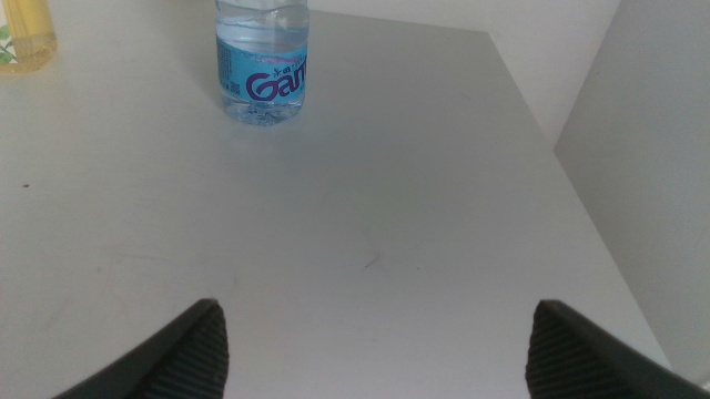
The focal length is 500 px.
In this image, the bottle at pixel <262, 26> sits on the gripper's left.
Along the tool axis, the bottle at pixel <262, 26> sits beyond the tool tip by 260 millimetres.
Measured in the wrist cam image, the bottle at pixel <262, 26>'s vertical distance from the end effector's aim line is 67 millimetres up.
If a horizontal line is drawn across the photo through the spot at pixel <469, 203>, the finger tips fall below it.
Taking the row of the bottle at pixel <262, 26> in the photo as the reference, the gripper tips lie below it.
